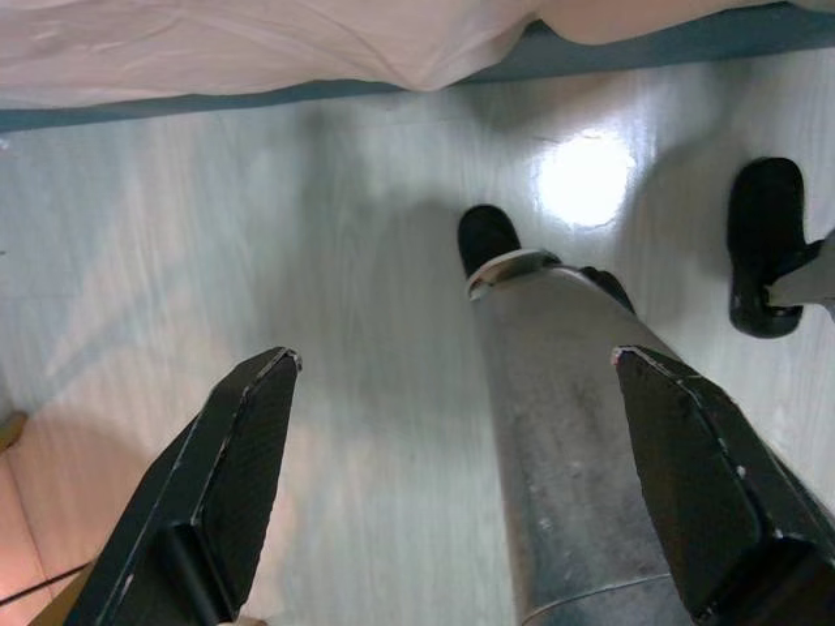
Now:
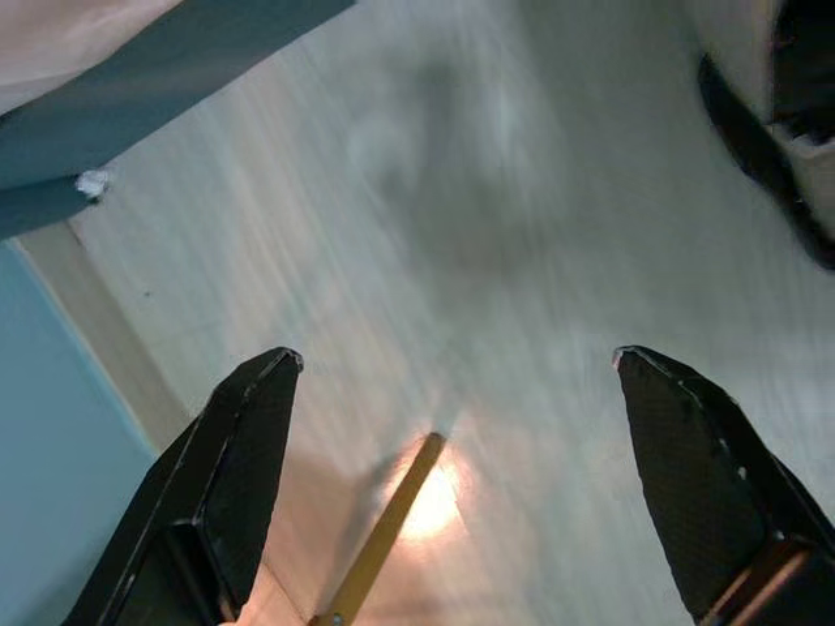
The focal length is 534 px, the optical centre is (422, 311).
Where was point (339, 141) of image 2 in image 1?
[226, 189]
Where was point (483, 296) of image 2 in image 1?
[302, 329]
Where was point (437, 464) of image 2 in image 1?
hidden
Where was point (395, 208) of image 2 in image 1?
[255, 248]
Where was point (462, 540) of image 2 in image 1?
hidden
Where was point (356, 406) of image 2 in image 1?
[178, 392]
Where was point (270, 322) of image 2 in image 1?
[122, 306]
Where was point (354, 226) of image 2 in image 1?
[219, 252]
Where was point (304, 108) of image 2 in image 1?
[206, 157]
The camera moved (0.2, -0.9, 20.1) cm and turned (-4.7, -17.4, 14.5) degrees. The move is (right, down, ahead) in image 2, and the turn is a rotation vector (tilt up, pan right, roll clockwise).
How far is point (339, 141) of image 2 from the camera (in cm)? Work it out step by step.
In image 1: (226, 189)
Lens distortion: small
With the camera's turn undone = (226, 189) rotated by (4.7, 17.4, -14.5) degrees = (365, 183)
Shift in y = 183 - 141 = 42 px
Pixels from centre = 183 - 311 = -128 px
Depth = (focal length × move down - pixels from centre × move ahead) / shift = (534 × (-0.9) - (-128) × 20.1) / 42 = (-480.6 - (-2572.8)) / 42 = 2092.2 / 42 = 49.8 cm
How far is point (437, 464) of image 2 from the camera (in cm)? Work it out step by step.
In image 1: hidden, so can't triangulate
Estimated depth ≈ 61.8 cm
